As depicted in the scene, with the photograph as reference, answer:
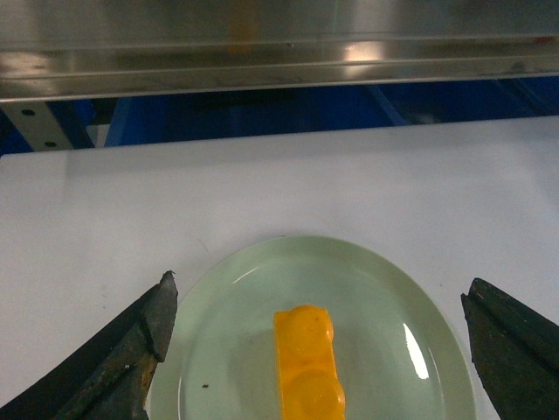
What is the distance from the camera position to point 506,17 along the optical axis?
0.807 feet

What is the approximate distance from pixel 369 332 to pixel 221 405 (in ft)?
0.33

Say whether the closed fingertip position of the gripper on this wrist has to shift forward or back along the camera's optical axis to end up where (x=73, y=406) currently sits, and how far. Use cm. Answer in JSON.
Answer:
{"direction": "back", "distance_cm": 3.9}

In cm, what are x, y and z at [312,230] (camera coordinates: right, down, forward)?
(1.7, 1.0, 27.9)

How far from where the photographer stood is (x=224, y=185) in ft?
0.98

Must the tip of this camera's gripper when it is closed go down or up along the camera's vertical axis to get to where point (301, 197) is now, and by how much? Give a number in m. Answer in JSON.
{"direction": "up", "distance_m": 0.039}

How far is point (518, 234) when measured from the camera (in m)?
0.30

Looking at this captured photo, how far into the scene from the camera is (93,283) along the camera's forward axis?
24.3 cm

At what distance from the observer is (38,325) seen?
0.740 feet

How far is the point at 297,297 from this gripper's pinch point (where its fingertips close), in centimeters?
14.6

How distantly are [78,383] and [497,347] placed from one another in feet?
0.30

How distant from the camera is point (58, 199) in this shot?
0.919 ft

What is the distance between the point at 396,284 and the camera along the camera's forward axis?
0.789 ft

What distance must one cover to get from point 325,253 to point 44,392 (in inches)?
7.99

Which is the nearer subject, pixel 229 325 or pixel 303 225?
pixel 229 325

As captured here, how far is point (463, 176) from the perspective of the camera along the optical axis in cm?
32.9

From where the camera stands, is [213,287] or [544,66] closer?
[213,287]

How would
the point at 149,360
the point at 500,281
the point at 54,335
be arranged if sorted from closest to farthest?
1. the point at 149,360
2. the point at 54,335
3. the point at 500,281

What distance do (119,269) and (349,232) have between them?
17.2 cm

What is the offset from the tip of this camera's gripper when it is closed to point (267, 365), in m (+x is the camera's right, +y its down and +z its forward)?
(-0.023, 0.068, 0.117)

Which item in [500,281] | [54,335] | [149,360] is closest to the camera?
[149,360]

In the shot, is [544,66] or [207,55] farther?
[544,66]

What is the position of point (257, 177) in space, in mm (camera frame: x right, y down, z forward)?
(-29, -35, 307)

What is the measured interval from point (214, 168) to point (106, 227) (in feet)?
0.32

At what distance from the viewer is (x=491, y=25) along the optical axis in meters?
0.25

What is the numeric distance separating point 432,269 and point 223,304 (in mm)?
158

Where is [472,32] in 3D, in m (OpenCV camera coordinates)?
(0.129, -0.131, 0.252)
